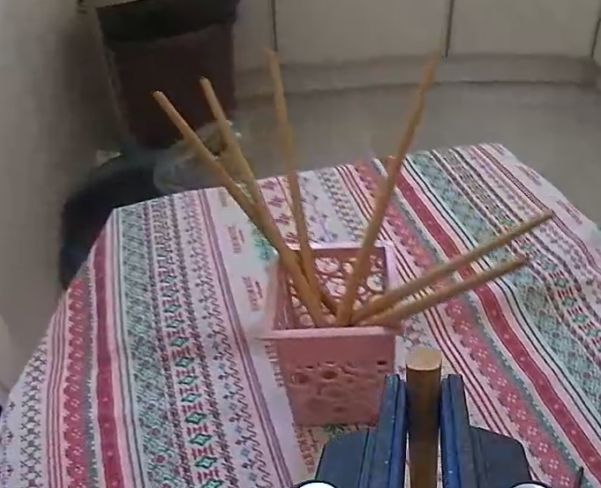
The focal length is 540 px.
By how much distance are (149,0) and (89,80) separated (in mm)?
366

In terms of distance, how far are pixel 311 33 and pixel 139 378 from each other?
974mm

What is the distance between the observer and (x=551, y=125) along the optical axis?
114.5 cm

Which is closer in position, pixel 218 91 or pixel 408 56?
pixel 218 91

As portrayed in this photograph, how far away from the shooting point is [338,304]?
32.6cm

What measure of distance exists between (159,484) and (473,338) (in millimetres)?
259

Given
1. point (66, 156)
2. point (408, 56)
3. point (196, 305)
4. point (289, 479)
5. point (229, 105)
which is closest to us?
point (289, 479)

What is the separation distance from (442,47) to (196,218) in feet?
3.031

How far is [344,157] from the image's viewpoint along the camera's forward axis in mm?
1083

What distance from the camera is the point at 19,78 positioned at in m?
0.754

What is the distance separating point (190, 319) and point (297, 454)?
148 millimetres

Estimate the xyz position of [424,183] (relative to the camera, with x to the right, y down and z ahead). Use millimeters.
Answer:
(125, -63, 545)

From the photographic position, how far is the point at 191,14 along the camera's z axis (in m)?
0.837

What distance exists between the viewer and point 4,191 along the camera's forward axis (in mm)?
701

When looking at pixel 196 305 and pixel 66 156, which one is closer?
pixel 196 305

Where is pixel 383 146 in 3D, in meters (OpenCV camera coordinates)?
(0.167, -0.201, 1.103)

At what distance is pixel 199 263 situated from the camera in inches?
19.18

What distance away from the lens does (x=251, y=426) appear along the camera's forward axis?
0.365 meters

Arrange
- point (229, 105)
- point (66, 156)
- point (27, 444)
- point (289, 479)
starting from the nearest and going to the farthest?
1. point (289, 479)
2. point (27, 444)
3. point (66, 156)
4. point (229, 105)

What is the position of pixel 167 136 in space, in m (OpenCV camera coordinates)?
(-0.265, -0.206, 1.027)

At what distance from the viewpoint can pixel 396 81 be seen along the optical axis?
1283mm

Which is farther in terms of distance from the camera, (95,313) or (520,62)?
(520,62)

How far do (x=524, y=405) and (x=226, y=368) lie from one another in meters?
0.222
